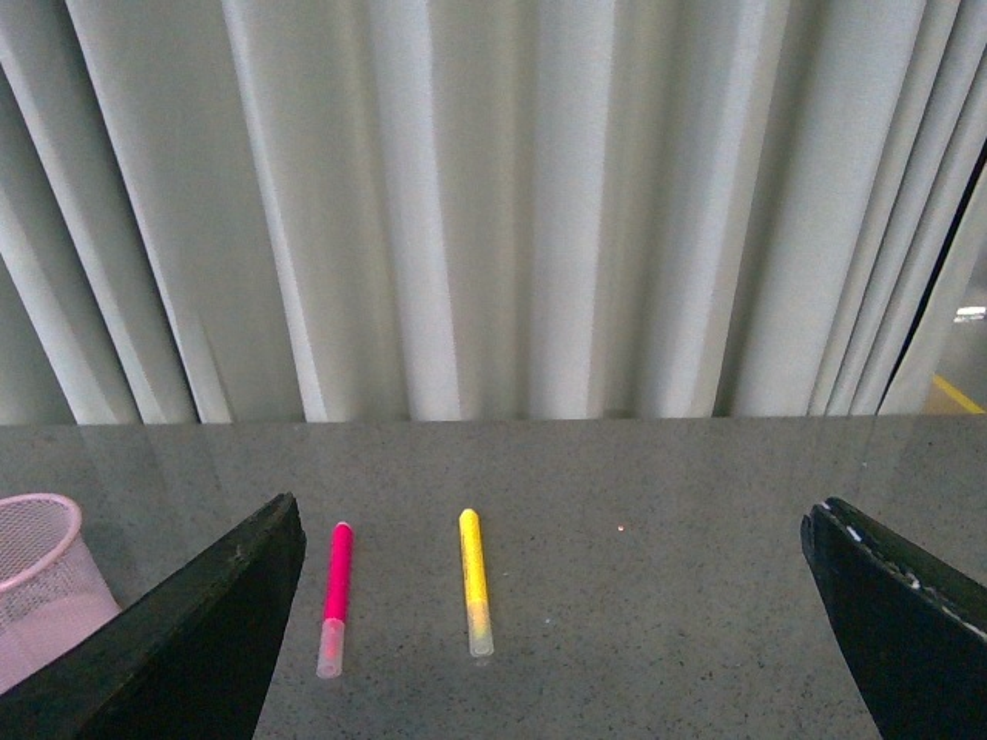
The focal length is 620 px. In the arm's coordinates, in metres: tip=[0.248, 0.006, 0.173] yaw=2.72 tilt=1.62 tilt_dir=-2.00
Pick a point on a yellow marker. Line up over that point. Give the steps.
Yellow marker: at (474, 578)
Spot straight below the gripper: below the image
Gap right in the image ≈ -0.030 m
Gap up in the image ≈ 0.256 m
Image right, in the arm's axes = (cos(yaw), sin(yaw)) = (cos(2.72), sin(2.72)) = (-0.912, 0.409)
Image up, in the arm's axes = (-sin(yaw), cos(yaw)) = (-0.409, -0.912)
Move = gap right × image right + gap up × image up = -0.030 × (-0.912, 0.409) + 0.256 × (-0.409, -0.912) = (-0.077, -0.246) m
New position = tip + move = (0.248, 0.006) + (-0.077, -0.246) = (0.171, -0.240) m
Length of the move = √((-0.077)² + (-0.246)²) = 0.258 m
Already lined up (within 0.02 m)? 0.258 ≥ 0.02, so no
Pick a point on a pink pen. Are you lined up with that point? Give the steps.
Pink pen: at (336, 589)
Spot straight below the gripper: below the image
Gap right in the image ≈ -0.129 m
Gap up in the image ≈ 0.246 m
Image right, in the arm's axes = (cos(yaw), sin(yaw)) = (cos(2.72), sin(2.72)) = (-0.912, 0.409)
Image up, in the arm's axes = (-sin(yaw), cos(yaw)) = (-0.409, -0.912)
Move = gap right × image right + gap up × image up = -0.129 × (-0.912, 0.409) + 0.246 × (-0.409, -0.912) = (0.017, -0.277) m
New position = tip + move = (0.248, 0.006) + (0.017, -0.277) = (0.265, -0.271) m
Length of the move = √(0.017² + (-0.277)²) = 0.278 m
Lined up (within 0.02 m)? 0.278 ≥ 0.02, so no
